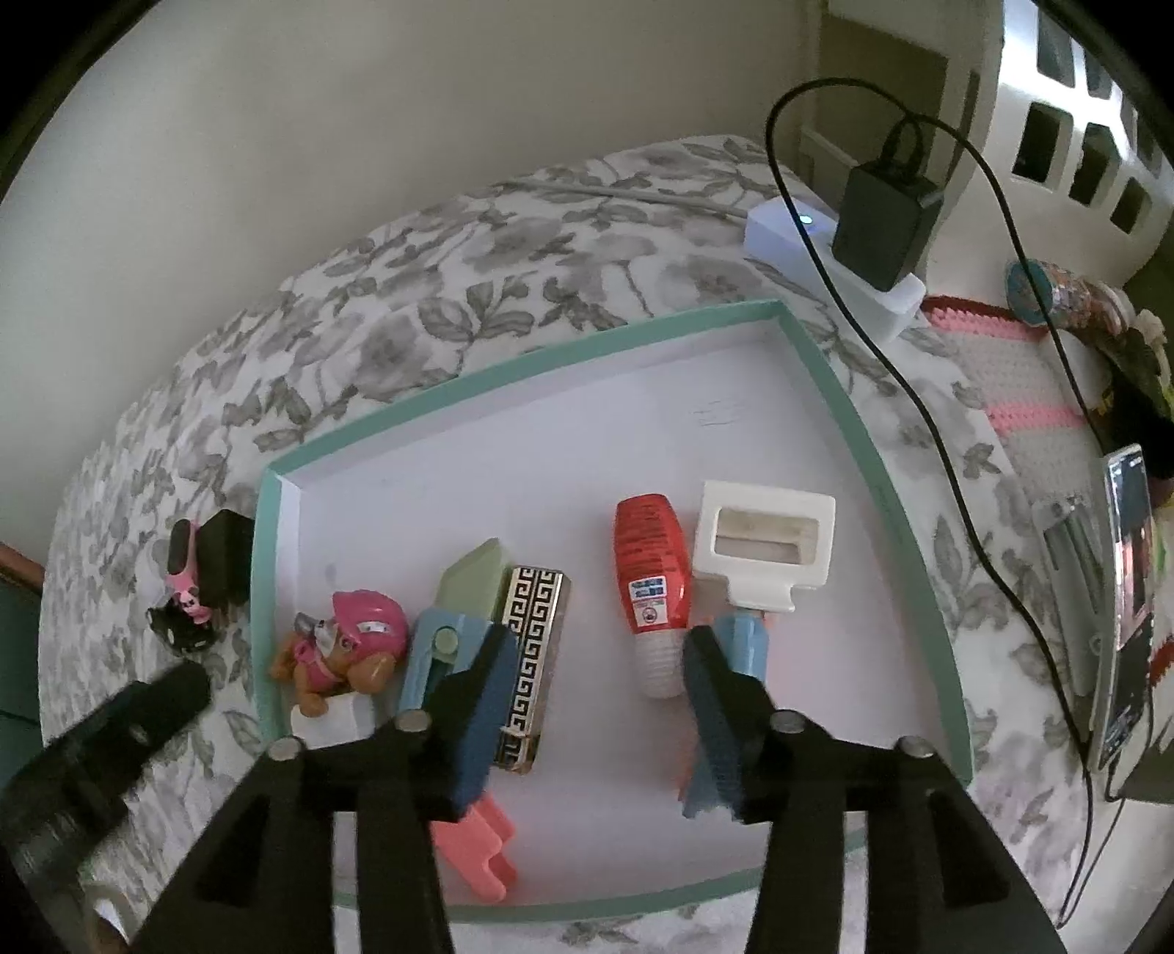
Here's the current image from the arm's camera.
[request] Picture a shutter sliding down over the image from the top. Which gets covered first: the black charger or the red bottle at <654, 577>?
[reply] The black charger.
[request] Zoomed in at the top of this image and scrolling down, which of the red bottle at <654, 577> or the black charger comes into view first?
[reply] The black charger.
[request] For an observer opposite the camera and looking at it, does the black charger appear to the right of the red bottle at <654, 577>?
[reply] No.
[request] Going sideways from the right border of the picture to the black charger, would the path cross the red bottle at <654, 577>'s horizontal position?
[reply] No.
